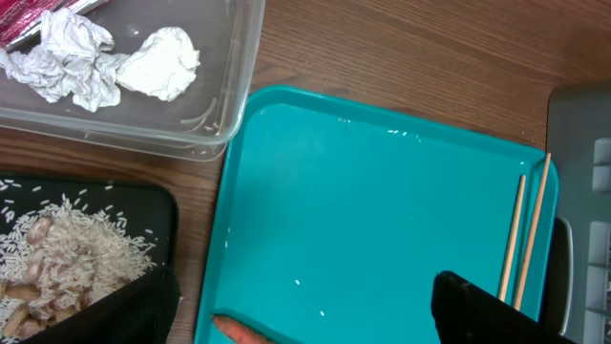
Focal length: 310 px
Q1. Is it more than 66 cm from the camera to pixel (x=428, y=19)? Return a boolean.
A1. false

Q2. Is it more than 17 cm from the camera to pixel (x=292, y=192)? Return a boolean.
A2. true

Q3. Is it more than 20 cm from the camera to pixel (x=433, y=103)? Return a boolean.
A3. true

